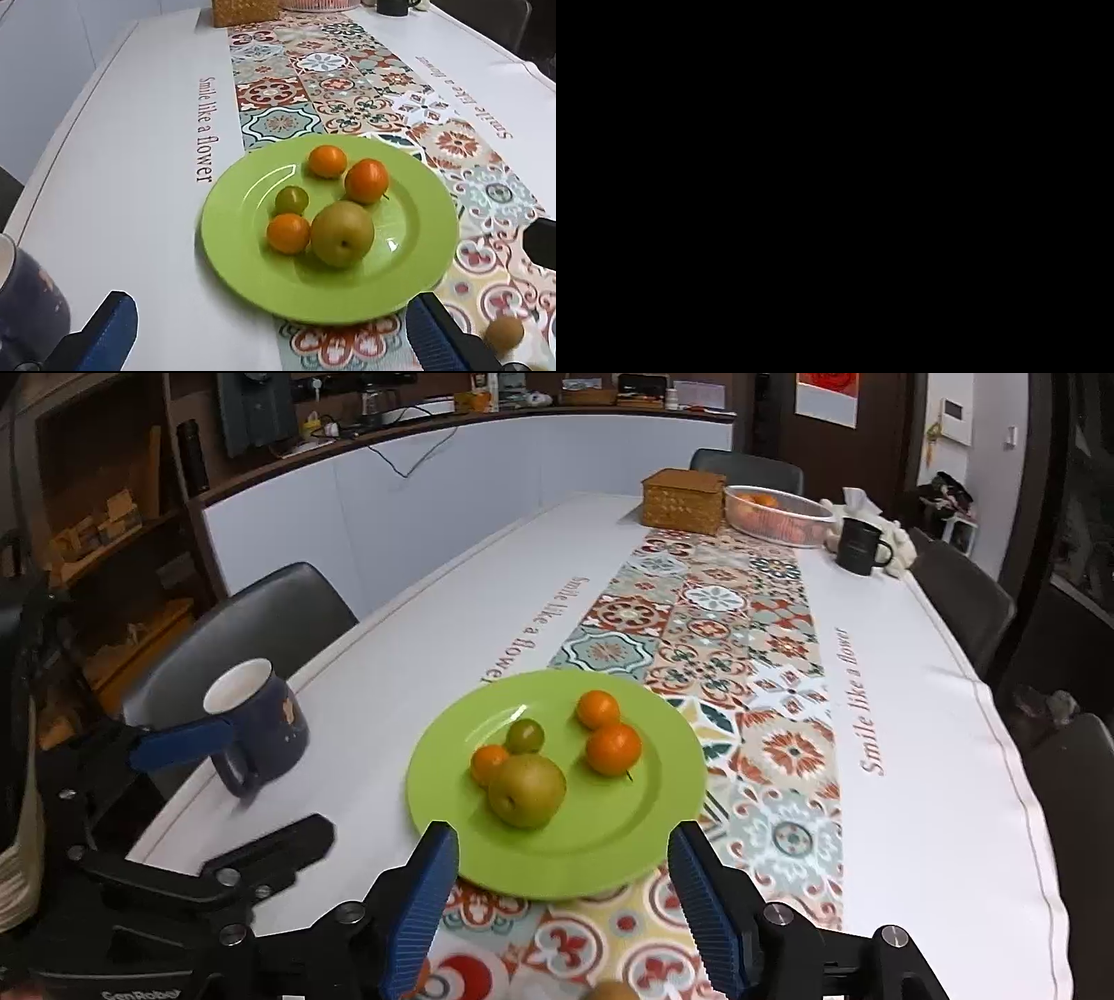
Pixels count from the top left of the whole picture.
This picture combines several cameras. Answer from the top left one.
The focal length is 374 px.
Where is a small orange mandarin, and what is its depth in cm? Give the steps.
Position in the image: (289, 232)
Endpoints: (286, 254), (289, 213)
Apparent size = √((289 - 286)² + (254 - 213)²) = 41 px
Physical size ≈ 3.1 cm
Depth = focal length × physical size / apparent size = 374 × 3.1 / 41 = 28.3 cm
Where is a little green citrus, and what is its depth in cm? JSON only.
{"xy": [291, 200], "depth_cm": 31.4}
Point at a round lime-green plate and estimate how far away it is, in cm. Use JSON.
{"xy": [421, 262], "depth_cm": 26.4}
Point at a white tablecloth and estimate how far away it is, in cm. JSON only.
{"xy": [130, 171], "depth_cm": 41.2}
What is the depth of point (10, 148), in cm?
98.7
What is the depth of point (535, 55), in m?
1.736
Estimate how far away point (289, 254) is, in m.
0.295
